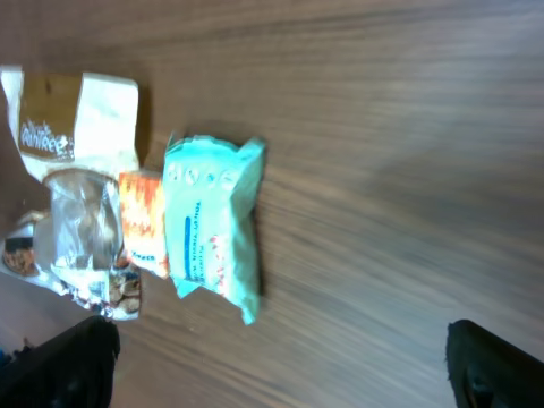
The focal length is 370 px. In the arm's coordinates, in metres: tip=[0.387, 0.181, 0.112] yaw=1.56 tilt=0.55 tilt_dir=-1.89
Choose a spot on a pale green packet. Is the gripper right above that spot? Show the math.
Pale green packet: pixel (213, 169)
Where the gripper would land: (404, 215)
Gap right in the picture ≈ -0.114 m
Gap up in the picture ≈ 0.017 m
Picture right, in the arm's axes = (cos(yaw), sin(yaw)) = (cos(1.56), sin(1.56)) = (0.011, 1.000)
Picture up, in the arm's axes = (-sin(yaw), cos(yaw)) = (-1.000, 0.011)
Move = gap right * picture right + gap up * picture up = -0.114 * (0.011, 1.000) + 0.017 * (-1.000, 0.011) = (-0.018, -0.114) m
New position = tip + move = (0.387, 0.181) + (-0.018, -0.114) = (0.369, 0.067) m
Length of the move = sqrt((-0.018)^2 + (-0.114)^2) = 0.115 m
Lined up (within 0.02 m)? 0.115 >= 0.02, so no
